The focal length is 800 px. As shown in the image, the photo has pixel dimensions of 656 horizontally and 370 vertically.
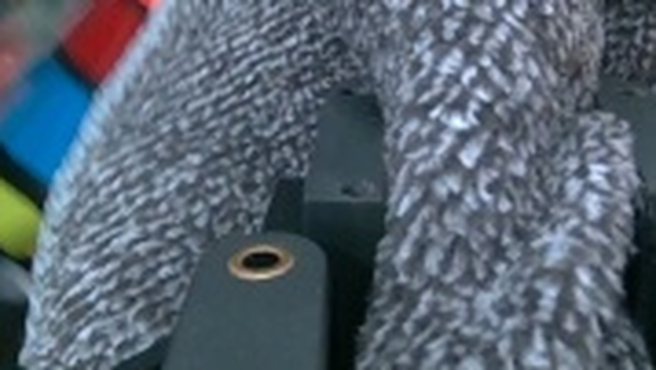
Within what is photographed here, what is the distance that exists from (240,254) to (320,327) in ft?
0.040

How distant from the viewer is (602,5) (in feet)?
0.302

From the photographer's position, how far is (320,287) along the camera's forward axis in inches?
2.68

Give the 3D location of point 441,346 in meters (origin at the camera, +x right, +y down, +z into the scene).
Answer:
(0.010, 0.013, 0.067)

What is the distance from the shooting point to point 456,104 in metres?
0.072

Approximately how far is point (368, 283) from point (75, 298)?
0.130ft

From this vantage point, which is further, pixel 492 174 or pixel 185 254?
pixel 185 254

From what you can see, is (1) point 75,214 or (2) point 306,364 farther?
(1) point 75,214

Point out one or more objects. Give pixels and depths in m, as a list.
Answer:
- cloth (525, 67): 0.073 m
- cube (20, 104): 0.200 m

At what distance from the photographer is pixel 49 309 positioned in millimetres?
98

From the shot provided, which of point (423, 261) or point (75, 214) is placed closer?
point (423, 261)

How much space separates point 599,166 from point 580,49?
0.013 m

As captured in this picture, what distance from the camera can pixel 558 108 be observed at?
0.076 meters

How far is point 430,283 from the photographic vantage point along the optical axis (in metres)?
0.069

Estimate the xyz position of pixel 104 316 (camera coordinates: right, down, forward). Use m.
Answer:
(-0.025, 0.014, 0.095)

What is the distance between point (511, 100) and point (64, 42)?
0.150 meters

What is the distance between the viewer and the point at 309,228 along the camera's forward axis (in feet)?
0.245

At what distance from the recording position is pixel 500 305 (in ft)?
0.219
